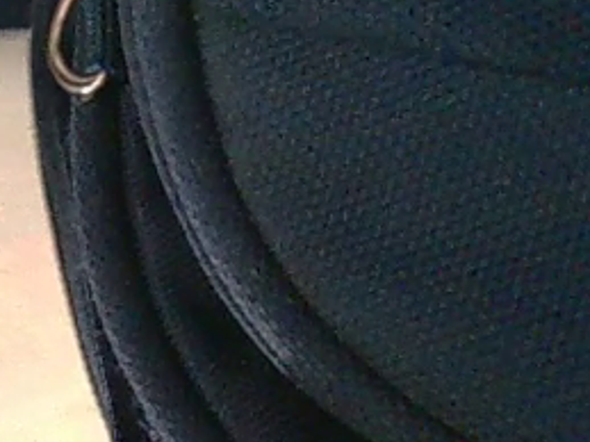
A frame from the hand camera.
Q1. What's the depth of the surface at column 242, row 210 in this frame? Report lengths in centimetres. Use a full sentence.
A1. Relative to the camera, the surface at column 242, row 210 sits at a depth of 9.4 centimetres.

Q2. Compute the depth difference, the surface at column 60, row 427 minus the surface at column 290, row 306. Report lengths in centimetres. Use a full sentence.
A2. Compared with the surface at column 290, row 306, the surface at column 60, row 427 is farther from the lens by 15.5 centimetres.

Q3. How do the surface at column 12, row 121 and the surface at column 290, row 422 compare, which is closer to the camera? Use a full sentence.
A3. Looking at the surface at column 12, row 121 and the surface at column 290, row 422, what sits nearer the lens is the surface at column 290, row 422.

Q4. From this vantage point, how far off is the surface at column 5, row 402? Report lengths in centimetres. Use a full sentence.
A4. The camera is separated from the surface at column 5, row 402 by 25.4 centimetres.

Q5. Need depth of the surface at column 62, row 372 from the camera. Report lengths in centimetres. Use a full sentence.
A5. The camera's distance to the surface at column 62, row 372 comes out to 24.4 centimetres.

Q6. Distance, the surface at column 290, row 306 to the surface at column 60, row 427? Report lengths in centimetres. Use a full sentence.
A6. From the surface at column 290, row 306 to the surface at column 60, row 427 it is 17.6 centimetres.

